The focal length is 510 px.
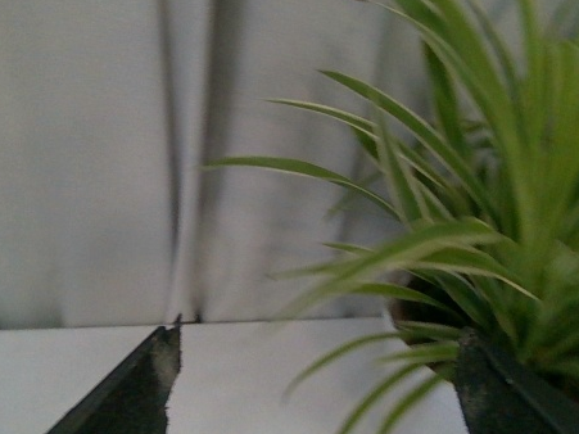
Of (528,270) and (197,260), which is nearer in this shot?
(528,270)

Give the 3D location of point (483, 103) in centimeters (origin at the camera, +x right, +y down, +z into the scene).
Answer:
(10.6, -6.2, 28.6)

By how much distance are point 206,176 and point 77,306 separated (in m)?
0.195

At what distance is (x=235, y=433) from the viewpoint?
0.421 metres

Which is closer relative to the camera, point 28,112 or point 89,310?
point 28,112

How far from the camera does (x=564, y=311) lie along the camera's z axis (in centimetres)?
31.2

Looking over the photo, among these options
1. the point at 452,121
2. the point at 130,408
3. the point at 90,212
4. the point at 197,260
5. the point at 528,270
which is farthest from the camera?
the point at 197,260

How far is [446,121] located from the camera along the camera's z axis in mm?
339

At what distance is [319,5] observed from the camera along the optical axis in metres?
0.334

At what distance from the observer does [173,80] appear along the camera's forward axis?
34.8 cm

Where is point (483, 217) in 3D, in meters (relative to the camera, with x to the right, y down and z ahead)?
(0.121, 0.001, 0.326)

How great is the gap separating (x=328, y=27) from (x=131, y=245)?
240 mm

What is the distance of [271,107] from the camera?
378 millimetres

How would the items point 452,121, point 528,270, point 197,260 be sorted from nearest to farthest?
1. point 528,270
2. point 452,121
3. point 197,260

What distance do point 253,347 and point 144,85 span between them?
0.280m

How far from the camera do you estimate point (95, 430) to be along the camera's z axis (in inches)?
2.69

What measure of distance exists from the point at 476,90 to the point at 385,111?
2.37 inches

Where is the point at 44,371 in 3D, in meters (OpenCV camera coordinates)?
(-0.228, 0.144, 0.460)

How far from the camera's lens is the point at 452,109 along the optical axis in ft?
1.102

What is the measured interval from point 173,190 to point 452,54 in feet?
0.751

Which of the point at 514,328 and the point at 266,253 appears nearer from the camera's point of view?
the point at 514,328

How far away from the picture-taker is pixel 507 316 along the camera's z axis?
339 mm

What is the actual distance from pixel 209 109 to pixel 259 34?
0.066m
